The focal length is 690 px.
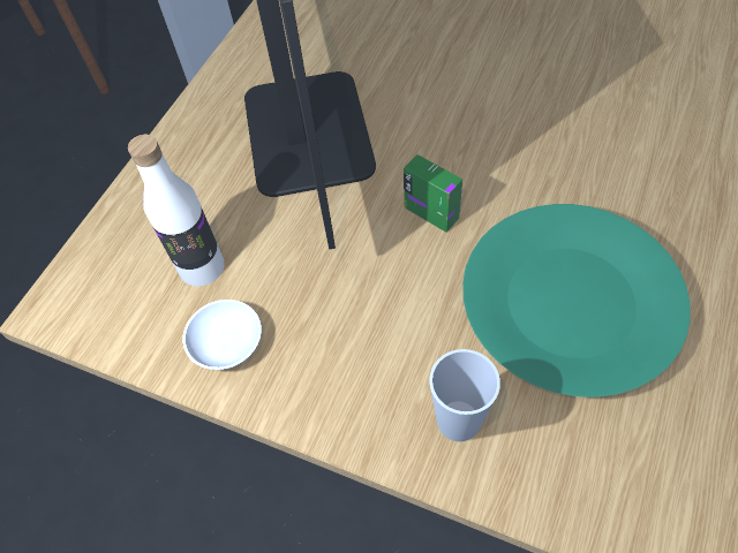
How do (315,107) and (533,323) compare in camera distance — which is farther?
(315,107)

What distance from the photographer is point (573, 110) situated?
1.020m

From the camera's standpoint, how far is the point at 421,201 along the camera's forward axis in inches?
35.43

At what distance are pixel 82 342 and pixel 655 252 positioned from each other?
0.718 m

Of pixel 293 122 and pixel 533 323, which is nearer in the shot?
pixel 533 323

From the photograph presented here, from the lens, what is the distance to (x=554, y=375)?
786mm

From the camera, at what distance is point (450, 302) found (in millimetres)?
861

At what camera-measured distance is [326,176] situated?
0.966 metres

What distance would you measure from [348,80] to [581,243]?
43.8 cm

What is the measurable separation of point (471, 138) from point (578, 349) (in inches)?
14.05

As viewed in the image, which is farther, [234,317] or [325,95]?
[325,95]

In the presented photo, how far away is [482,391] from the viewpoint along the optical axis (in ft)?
2.421

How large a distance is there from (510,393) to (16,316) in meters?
0.621

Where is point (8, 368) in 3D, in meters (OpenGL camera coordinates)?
(-0.824, -0.210, -1.604)

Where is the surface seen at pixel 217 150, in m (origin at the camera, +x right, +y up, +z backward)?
(-0.221, 0.184, -1.017)

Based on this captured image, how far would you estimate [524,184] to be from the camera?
3.121ft

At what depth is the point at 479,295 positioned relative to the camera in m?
0.844
